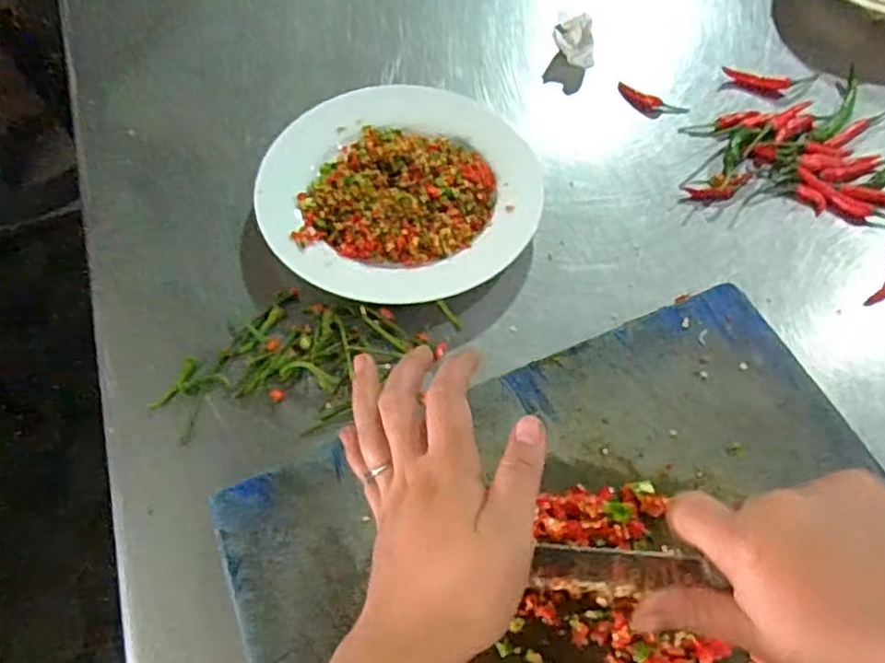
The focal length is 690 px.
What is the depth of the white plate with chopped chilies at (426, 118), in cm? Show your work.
Opposite edges: (253, 193), (544, 193)
Physical size: about 20.9 cm
Size in pixels = 544 - 253 = 291 px
Depth = focal length * physical size / size in pixels = 690 * 20.9 / 291 = 49.6 cm
